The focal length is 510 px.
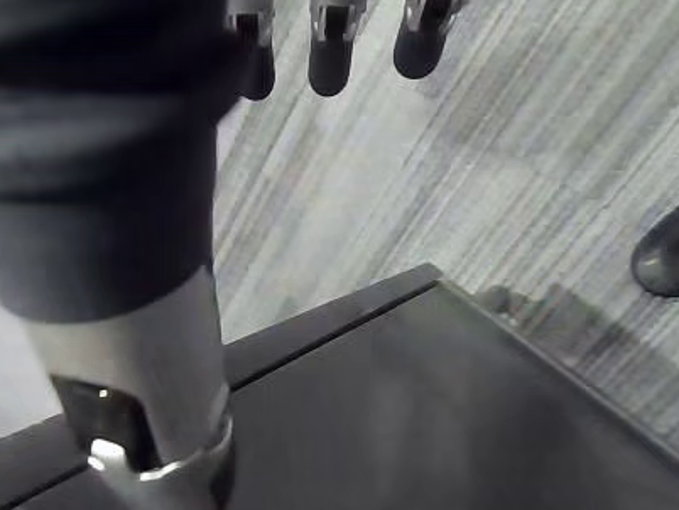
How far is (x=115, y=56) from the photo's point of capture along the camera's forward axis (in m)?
0.043

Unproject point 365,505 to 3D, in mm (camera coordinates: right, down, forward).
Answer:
(7, 74, 160)

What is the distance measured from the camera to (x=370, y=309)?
0.946 feet

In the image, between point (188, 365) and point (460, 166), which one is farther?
point (460, 166)

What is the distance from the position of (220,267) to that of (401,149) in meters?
0.360

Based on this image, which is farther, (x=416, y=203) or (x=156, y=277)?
(x=416, y=203)

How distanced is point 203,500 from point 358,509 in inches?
2.93

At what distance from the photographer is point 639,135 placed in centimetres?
57.3

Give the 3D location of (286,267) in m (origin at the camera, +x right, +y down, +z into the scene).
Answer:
(-0.083, 0.019, 0.788)

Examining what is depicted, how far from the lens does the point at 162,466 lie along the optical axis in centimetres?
8.2

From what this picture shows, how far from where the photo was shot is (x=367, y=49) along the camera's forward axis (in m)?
0.688

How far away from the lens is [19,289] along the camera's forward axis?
5.5 centimetres

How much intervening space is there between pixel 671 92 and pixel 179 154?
62.5cm

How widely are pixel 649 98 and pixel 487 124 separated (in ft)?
0.497

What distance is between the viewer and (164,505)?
0.089 m

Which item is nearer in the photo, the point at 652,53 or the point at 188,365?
the point at 188,365

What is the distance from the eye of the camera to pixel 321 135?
733mm
